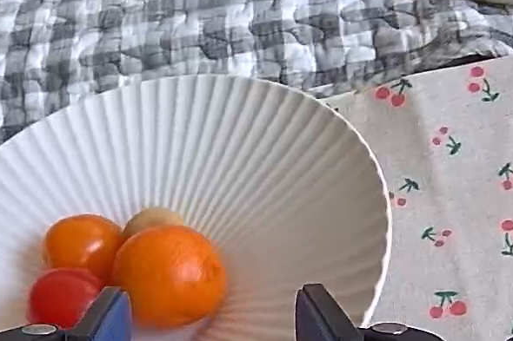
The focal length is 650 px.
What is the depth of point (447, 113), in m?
0.29
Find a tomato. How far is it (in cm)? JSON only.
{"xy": [59, 295], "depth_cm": 24.3}
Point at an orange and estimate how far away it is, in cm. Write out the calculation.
Location: (169, 272)
Endpoints: (148, 229), (190, 322)
Size in the image = sqrt((190 - 148)**2 + (322 - 229)**2) = 102 px
Real size ~ 3.9 cm
Depth = focal length * real size / size in the image = 650 * 3.9 / 102 = 24.9 cm
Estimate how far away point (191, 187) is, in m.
0.30
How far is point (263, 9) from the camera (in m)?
0.36
